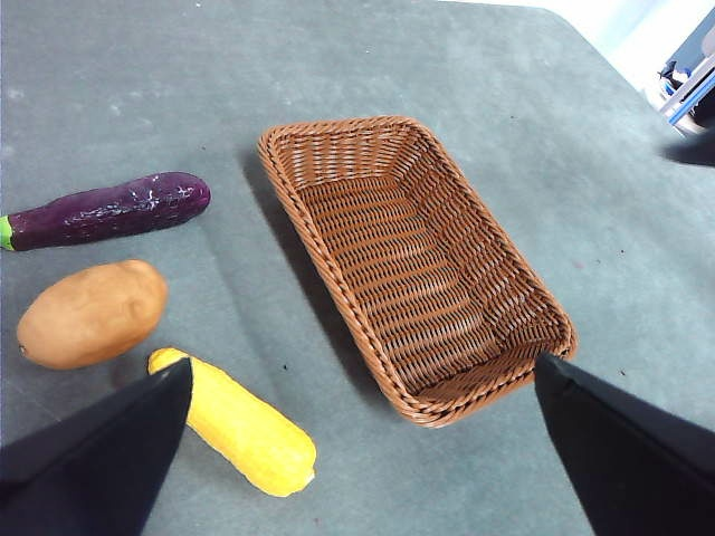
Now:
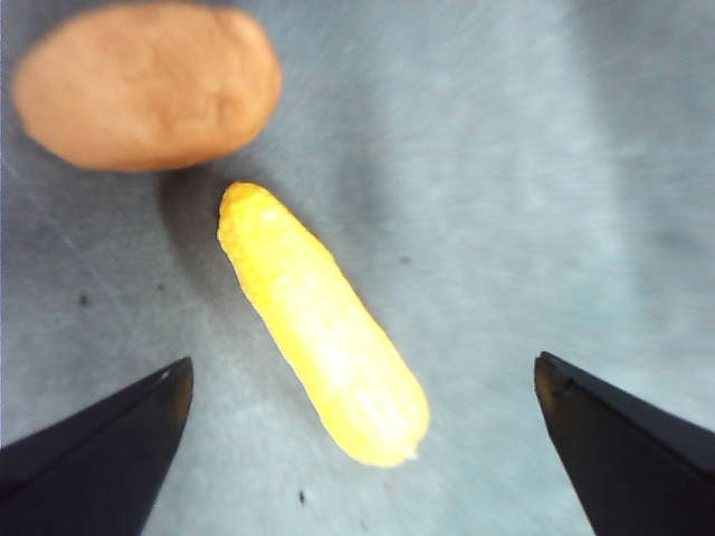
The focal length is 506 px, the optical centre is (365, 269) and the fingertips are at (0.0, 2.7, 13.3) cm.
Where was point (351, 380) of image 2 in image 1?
[252, 435]
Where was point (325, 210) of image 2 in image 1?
[221, 353]
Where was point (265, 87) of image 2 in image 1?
[155, 290]
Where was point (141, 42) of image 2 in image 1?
[80, 289]
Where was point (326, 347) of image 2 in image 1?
[230, 421]
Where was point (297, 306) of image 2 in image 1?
[207, 403]
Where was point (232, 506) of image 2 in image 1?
out of view
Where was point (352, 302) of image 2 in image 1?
[243, 392]
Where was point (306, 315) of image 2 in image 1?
[214, 407]
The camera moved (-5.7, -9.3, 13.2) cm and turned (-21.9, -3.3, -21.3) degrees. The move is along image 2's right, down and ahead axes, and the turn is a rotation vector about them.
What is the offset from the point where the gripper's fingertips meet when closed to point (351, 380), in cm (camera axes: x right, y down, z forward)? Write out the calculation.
Same point in image 1: (252, 435)
Lens distortion: small
Without the rotation = (252, 435) rotated by (21.9, 3.3, 21.3) degrees = (270, 195)
Shift in y = 195 − 380 = -185 px
Pixels from centre = 195 − 269 = -74 px
Depth = (focal length × move down − pixels from centre × move ahead) ÷ shift = (506 × (-9.3) − (-74) × 13.2) ÷ (-185) = (-4705.8 − (-976.8)) ÷ (-185) = -3729 ÷ (-185) = 20.2 cm
Right of the camera = (x − centre x) × depth ÷ focal length = (351 − 365) × 20.2 ÷ 506 = -0.6 cm
Down from the camera = (y − centre y) × depth ÷ focal length = (380 − 269) × 20.2 ÷ 506 = 4.4 cm
Offset = (right, down, depth) − fingertips = (-0.6, 4.4, 20.2) − (0.0, 2.7, 13.3) = (-0.6, 1.7, 6.9) cm
Between the fingers? no
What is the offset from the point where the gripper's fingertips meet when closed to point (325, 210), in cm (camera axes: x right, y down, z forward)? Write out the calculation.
Same point in image 1: (221, 353)
Lens distortion: small
Without the rotation = (221, 353) rotated by (21.9, 3.3, 21.3) degrees = (263, 107)
Shift in y = 107 − 210 = -103 px
Pixels from centre = 107 − 269 = -162 px
Depth = (focal length × move down − pixels from centre × move ahead) ÷ shift = (506 × (-9.3) − (-162) × 13.2) ÷ (-103) = (-4705.8 − (-2138.4)) ÷ (-103) = -2567.4 ÷ (-103) = 24.9 cm
Right of the camera = (x − centre x) × depth ÷ focal length = (325 − 365) × 24.9 ÷ 506 = -2.0 cm
Down from the camera = (y − centre y) × depth ÷ focal length = (210 − 269) × 24.9 ÷ 506 = -2.9 cm
Offset = (right, down, depth) − fingertips = (-2.0, -2.9, 24.9) − (0.0, 2.7, 13.3) = (-2.0, -5.6, 11.6) cm
Between the fingers? no
